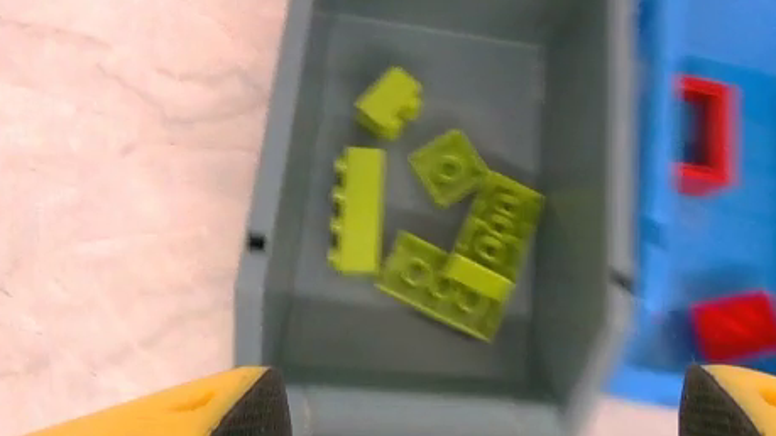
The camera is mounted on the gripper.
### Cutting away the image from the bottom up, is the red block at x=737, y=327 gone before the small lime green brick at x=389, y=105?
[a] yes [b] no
[a]

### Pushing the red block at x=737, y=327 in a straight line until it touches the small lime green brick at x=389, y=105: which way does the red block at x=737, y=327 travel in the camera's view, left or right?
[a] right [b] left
[b]

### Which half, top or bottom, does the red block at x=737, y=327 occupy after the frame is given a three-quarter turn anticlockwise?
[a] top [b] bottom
[b]

